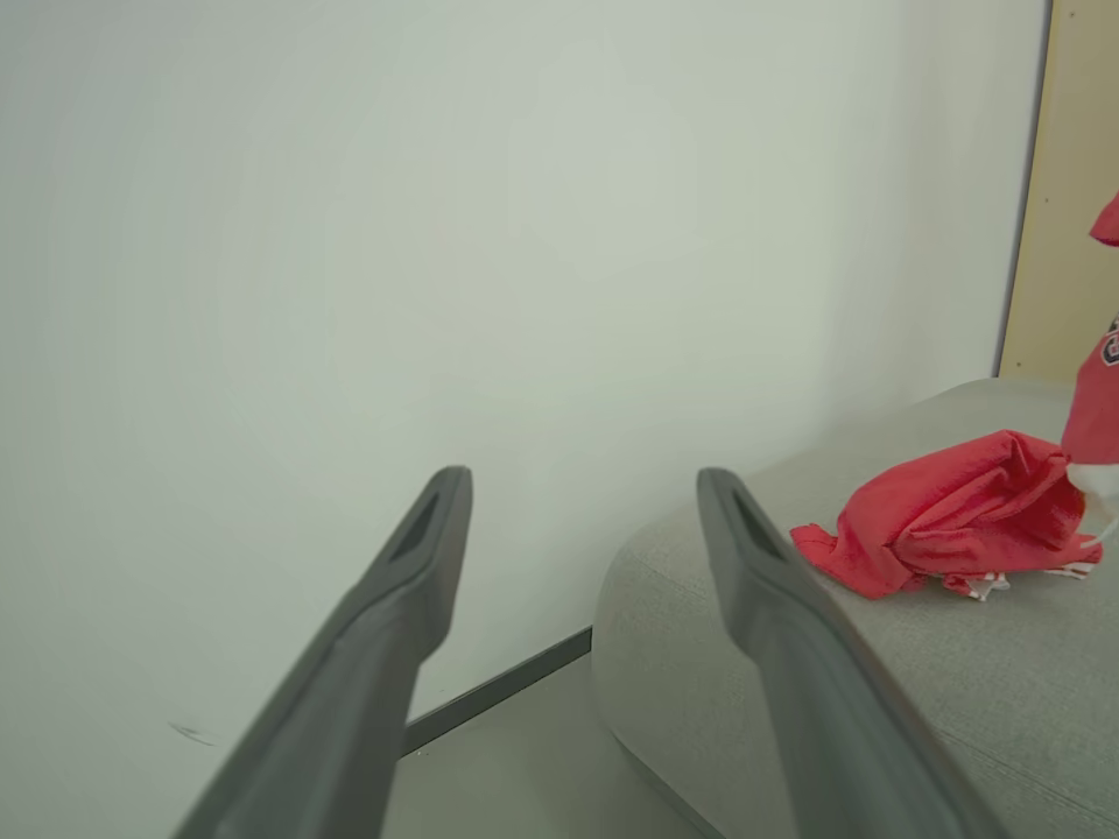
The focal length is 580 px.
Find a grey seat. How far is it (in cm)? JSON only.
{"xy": [1015, 676], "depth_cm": 39.7}
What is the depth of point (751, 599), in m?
0.08
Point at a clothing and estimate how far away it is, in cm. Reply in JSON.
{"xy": [951, 513], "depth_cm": 45.3}
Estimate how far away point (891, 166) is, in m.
1.24
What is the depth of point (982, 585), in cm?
46.3
